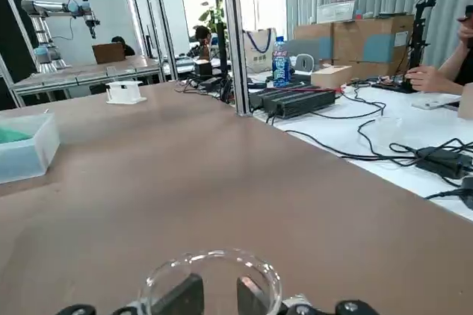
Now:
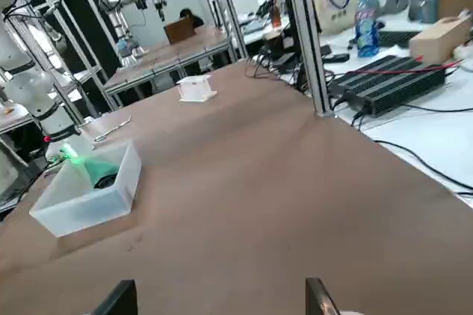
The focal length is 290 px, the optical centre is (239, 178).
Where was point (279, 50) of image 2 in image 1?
[208, 74]
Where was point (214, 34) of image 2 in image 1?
[146, 62]
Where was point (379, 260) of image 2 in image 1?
[284, 191]
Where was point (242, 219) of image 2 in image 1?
[168, 175]
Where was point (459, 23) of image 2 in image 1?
[344, 68]
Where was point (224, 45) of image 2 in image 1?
[155, 70]
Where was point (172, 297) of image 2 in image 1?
[92, 227]
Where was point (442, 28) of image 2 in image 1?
[334, 69]
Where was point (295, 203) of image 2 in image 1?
[217, 164]
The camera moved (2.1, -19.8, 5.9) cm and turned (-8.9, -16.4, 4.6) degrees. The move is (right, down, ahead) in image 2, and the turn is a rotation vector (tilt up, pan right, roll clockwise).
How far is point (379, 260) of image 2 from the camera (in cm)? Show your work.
In image 1: (284, 191)
Lens distortion: small
Without the rotation = (284, 191) rotated by (8.9, 16.4, -4.6) degrees = (375, 137)
Shift in y = 137 - 260 = -123 px
Pixels from centre = 137 - 178 = -41 px
Depth = (focal length · move down - pixels from centre · move ahead) / shift = (290 · (-19.8) - (-41) · 5.9) / (-123) = (-5742 - (-241.9)) / (-123) = -5500.1 / (-123) = 44.7 cm
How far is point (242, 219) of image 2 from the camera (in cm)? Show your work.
In image 1: (168, 175)
Lens distortion: small
Without the rotation = (168, 175) rotated by (8.9, 16.4, -4.6) degrees = (250, 132)
Shift in y = 132 - 219 = -87 px
Pixels from centre = 132 - 178 = -46 px
Depth = (focal length · move down - pixels from centre · move ahead) / shift = (290 · (-19.8) - (-46) · 5.9) / (-87) = (-5742 - (-271.4)) / (-87) = -5470.6 / (-87) = 62.9 cm
